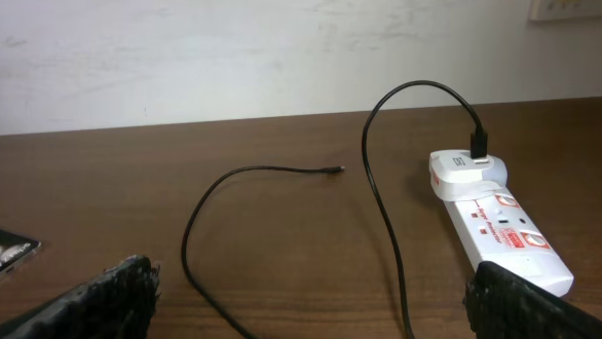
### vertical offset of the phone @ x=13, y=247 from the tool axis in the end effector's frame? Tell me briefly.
It's 17.3 centimeters down.

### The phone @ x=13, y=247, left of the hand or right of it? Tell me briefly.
Left.

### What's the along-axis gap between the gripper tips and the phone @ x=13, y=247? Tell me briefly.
Approximately 21.3 centimeters.

